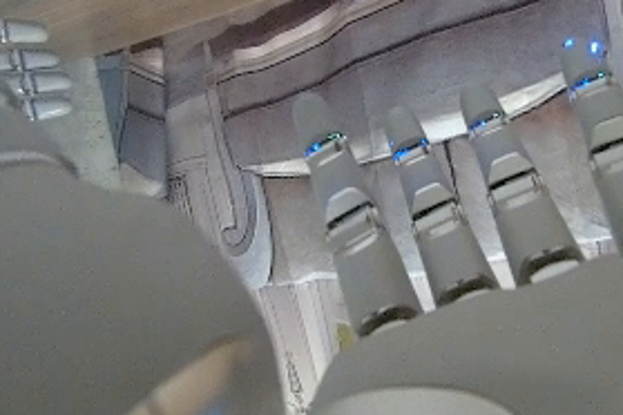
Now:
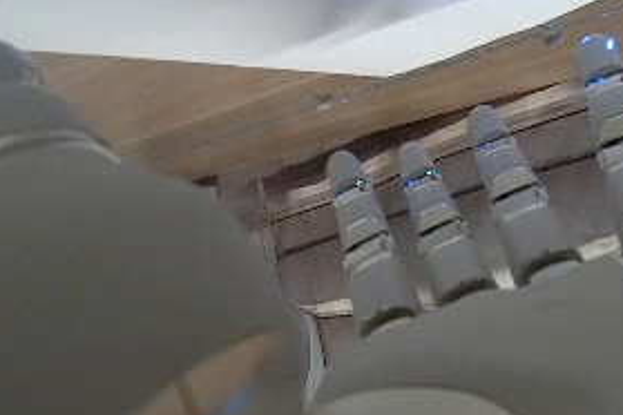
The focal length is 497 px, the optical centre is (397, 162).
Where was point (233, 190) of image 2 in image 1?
[179, 53]
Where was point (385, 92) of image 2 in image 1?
out of view
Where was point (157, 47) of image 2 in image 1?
out of view
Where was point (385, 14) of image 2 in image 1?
out of view
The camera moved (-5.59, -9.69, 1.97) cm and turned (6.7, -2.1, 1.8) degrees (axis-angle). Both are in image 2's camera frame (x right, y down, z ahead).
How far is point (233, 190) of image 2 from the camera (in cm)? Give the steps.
In image 1: (179, 53)
Lens distortion: small, but non-square pixels can throw off triangulation
Depth by eye: about 78.8 cm
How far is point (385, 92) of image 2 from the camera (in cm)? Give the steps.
In image 1: out of view, so can't triangulate
Depth by eye: about 38.3 cm
